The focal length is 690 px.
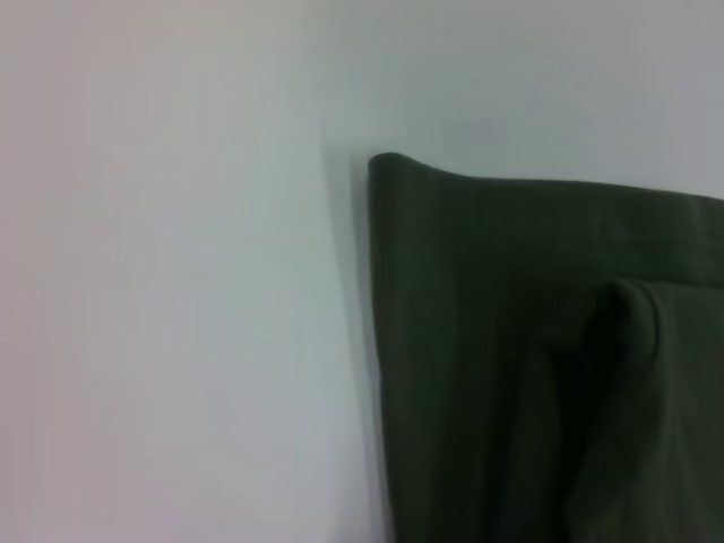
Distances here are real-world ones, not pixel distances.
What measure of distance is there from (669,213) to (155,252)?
0.629 feet

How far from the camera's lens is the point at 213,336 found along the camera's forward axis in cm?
17.8

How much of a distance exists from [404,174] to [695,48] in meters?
0.175

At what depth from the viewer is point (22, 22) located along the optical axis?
0.177 metres

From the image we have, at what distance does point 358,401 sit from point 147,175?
0.273 ft

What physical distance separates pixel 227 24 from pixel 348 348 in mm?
101

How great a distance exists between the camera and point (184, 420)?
170mm

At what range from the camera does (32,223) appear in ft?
0.545

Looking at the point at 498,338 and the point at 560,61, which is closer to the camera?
the point at 498,338

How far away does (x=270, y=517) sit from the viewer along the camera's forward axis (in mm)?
174

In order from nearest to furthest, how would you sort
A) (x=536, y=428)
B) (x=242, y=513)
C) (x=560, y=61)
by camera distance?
1. (x=242, y=513)
2. (x=536, y=428)
3. (x=560, y=61)

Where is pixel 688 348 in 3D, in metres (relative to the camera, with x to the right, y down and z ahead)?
(0.115, 0.025, 0.239)

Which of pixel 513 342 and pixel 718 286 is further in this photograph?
pixel 718 286

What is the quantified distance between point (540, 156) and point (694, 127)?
89 mm

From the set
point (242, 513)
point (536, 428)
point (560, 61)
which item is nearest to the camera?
point (242, 513)

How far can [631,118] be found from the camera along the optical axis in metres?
0.274

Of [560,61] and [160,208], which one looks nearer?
[160,208]

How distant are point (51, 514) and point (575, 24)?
246 mm

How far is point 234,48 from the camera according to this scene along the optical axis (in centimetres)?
20.3

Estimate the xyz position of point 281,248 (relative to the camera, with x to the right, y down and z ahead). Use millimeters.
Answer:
(-20, -8, 193)

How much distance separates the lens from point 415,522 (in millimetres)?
190

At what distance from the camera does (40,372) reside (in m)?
0.159

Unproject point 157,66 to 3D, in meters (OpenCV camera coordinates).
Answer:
(-0.054, -0.058, 0.190)
